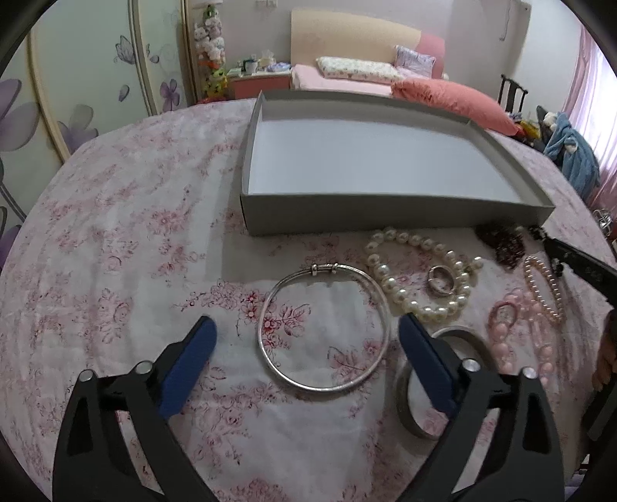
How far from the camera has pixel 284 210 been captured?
0.435 ft

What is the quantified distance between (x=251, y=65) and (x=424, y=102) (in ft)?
4.457

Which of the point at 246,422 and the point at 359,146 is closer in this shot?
the point at 246,422

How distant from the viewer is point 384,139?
0.240m

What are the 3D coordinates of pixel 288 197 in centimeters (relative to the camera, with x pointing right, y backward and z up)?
(-1.0, -12.5, 2.8)

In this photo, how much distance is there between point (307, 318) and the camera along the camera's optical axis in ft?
0.395

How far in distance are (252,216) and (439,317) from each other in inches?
4.89

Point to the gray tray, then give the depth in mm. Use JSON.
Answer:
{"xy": [386, 212], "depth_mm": 142}

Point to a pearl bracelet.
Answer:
(420,274)

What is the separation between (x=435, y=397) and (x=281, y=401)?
6.8 cm

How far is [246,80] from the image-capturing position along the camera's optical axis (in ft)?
4.702

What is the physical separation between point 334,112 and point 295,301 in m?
0.247

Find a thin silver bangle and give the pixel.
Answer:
(324, 328)

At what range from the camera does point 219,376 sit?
0.326 feet

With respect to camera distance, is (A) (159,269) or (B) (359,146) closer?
(A) (159,269)

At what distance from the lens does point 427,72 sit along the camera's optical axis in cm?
151.6

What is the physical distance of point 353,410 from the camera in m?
0.093

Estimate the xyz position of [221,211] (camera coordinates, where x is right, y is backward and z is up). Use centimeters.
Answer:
(-6.2, -16.3, 2.9)

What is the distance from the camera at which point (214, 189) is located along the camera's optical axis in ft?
0.583
